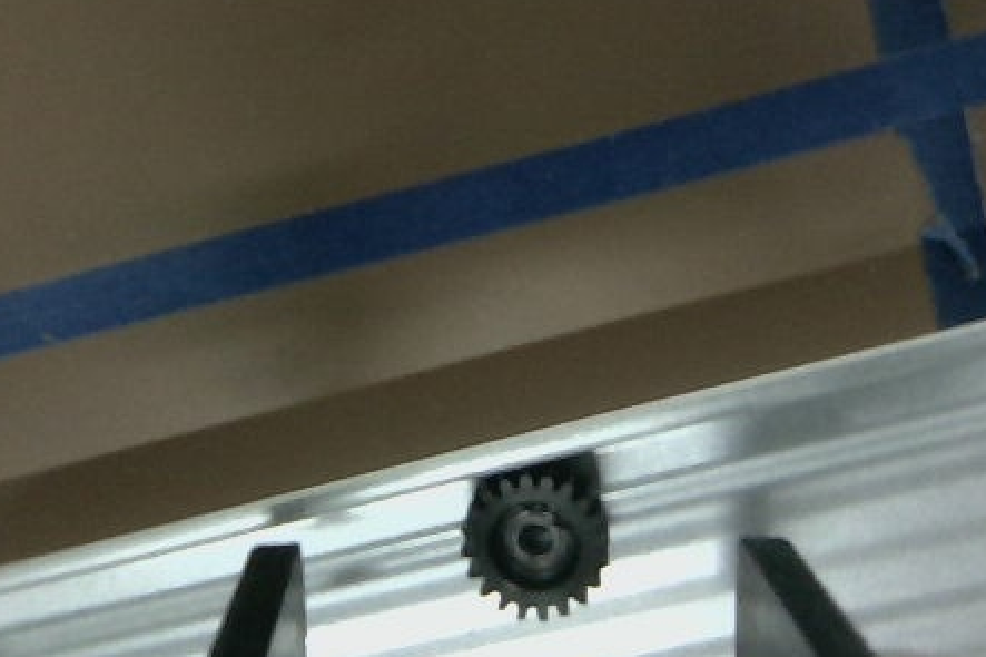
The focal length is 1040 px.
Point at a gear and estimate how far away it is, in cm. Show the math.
Location: (537, 535)
Edges: (464, 545), (606, 545)
Apparent size = 606 - 464 = 142 px
Physical size ≈ 2.0 cm
Depth = focal length × physical size / apparent size = 1040 × 2.0 / 142 = 14.6 cm
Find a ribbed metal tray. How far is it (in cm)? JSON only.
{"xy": [958, 475], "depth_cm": 15.3}
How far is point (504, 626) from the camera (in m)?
0.165
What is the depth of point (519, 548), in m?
0.151
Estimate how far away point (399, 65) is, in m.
0.154
